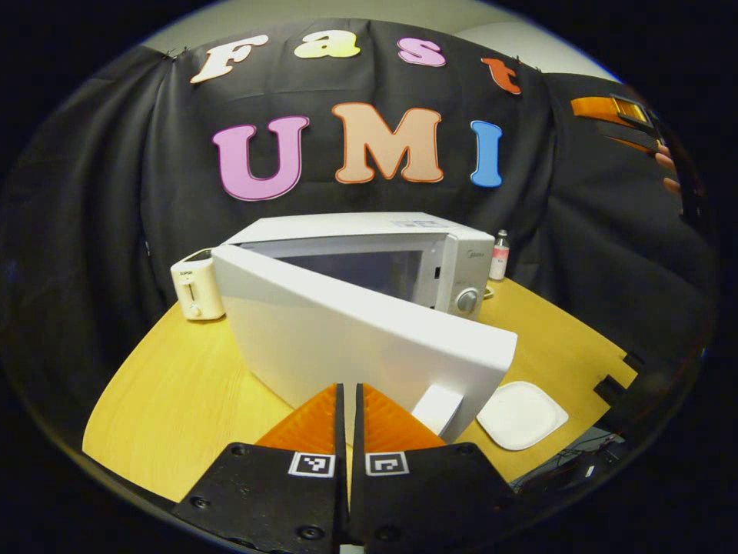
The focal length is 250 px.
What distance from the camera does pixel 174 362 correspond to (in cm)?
35.3

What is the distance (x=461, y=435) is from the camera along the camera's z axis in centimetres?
25.4

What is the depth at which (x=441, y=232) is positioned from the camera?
345mm

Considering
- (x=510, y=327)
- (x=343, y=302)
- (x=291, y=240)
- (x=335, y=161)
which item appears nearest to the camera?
(x=343, y=302)

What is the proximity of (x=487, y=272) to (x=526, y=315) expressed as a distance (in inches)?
13.00

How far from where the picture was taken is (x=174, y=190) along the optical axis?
1.905 ft

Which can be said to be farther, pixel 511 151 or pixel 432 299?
pixel 511 151

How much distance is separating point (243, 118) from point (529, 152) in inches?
41.61

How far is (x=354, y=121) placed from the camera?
0.61 metres

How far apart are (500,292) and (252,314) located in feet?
2.37

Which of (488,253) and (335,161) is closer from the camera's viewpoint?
(488,253)

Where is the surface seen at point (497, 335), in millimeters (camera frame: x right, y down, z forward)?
(75, 37, 125)

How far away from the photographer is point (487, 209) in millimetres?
812

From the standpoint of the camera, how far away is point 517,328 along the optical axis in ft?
1.66

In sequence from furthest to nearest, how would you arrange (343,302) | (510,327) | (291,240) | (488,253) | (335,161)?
(335,161) → (510,327) → (488,253) → (291,240) → (343,302)

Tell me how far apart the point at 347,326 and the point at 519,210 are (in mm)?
999

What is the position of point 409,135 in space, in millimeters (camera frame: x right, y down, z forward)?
(136, -505, 648)

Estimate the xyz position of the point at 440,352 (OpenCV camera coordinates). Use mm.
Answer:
(39, 45, 123)

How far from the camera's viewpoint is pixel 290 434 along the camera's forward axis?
0.08 m

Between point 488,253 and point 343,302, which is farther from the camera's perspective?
point 488,253

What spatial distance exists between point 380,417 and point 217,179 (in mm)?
842

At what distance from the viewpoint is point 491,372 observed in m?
0.11

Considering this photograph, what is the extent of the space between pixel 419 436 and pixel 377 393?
44mm
